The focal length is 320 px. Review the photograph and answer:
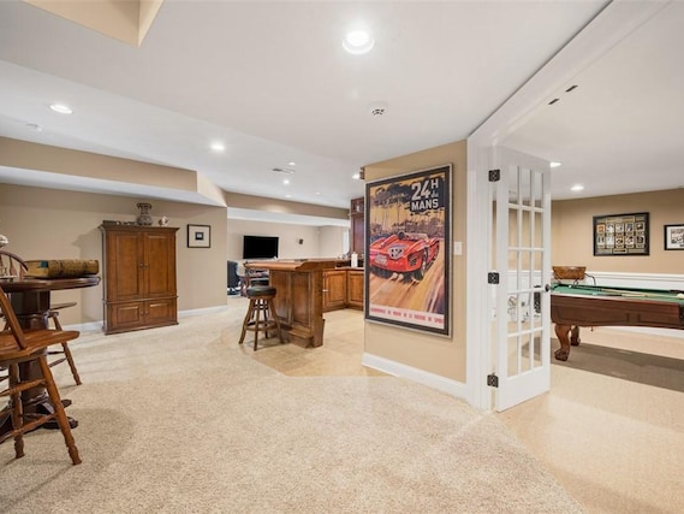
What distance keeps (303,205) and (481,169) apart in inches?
227

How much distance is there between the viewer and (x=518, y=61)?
1.56 m

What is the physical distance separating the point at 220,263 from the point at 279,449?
4926 mm

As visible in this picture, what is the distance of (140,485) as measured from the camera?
159 centimetres

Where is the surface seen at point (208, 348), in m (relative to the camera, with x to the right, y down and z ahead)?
(-1.61, 1.10, 3.87)

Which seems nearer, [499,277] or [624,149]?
[499,277]

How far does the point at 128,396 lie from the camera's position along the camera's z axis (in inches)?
101

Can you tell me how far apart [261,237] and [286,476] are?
9.00 metres

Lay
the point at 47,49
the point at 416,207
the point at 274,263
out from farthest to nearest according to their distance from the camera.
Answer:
the point at 274,263 → the point at 416,207 → the point at 47,49

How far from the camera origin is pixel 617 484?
5.39 ft

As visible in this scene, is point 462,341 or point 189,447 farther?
point 462,341

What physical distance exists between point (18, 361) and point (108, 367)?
1866mm

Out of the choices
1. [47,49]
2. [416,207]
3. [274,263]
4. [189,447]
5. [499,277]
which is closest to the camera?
[47,49]

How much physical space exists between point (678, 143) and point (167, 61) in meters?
4.17

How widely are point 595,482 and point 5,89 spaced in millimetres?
4489

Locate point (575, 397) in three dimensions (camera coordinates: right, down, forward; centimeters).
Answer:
(190, 115, 262)

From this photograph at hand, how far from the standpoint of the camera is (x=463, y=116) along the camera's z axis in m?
2.14

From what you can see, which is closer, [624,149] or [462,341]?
[462,341]

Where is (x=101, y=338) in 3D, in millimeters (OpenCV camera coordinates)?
(-3224, 1095, 4302)

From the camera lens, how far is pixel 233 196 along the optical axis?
6429mm

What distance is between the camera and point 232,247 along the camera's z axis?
9825 millimetres

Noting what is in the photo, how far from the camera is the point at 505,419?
2280mm

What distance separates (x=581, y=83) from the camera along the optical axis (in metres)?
1.89
